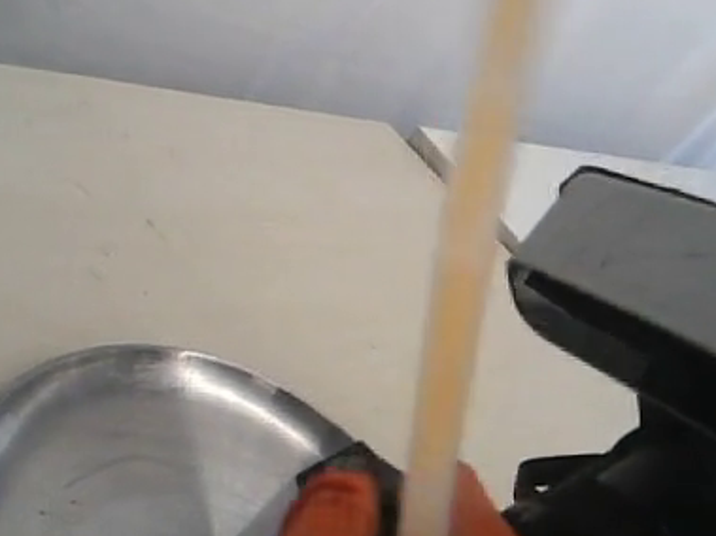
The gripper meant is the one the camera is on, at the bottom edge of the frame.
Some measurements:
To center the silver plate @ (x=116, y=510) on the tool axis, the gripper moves 0.134m left and 0.189m down.
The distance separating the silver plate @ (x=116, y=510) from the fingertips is 0.361m.
